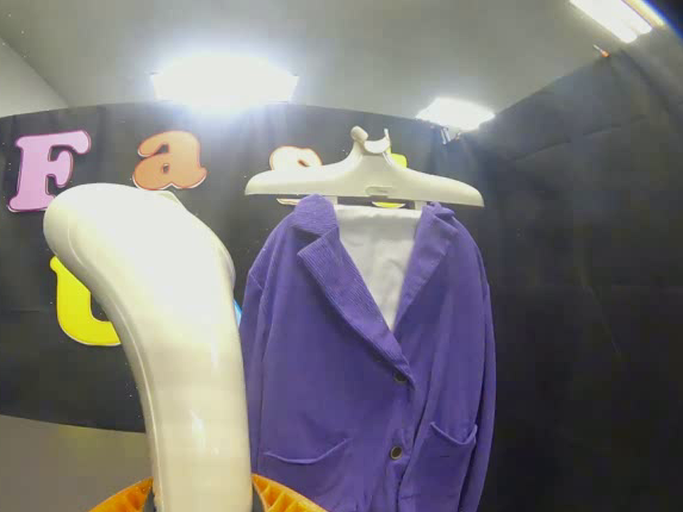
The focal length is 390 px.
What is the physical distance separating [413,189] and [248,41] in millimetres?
2155

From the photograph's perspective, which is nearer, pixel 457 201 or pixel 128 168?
pixel 457 201

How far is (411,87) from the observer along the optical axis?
286.8 cm

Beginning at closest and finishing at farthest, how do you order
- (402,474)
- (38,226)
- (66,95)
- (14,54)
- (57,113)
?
(402,474) < (38,226) < (57,113) < (14,54) < (66,95)

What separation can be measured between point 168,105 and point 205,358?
128.2 centimetres

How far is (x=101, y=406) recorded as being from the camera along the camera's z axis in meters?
0.841

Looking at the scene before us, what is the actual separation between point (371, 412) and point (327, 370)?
0.093m

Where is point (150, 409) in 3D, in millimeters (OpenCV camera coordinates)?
(-58, 55, 103)

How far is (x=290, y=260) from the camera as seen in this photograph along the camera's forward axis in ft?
1.695

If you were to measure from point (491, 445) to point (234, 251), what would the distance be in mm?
974

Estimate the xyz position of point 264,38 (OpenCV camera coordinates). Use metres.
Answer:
(-0.323, -1.584, 2.089)

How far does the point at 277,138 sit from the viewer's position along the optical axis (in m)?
1.218

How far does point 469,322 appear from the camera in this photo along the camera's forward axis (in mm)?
549

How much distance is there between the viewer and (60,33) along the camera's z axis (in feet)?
4.803

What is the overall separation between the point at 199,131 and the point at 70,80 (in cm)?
187.8

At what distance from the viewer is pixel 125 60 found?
199.5 cm

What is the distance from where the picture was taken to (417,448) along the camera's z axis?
1.572 ft

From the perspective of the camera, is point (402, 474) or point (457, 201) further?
point (457, 201)

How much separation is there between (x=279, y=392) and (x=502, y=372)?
2.567ft

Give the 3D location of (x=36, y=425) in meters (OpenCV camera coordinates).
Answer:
(-0.462, 0.305, 0.416)

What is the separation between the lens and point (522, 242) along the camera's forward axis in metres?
1.044

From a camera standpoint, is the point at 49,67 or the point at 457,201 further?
the point at 49,67

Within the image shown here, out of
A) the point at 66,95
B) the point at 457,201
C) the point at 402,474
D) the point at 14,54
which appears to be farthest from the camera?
the point at 66,95
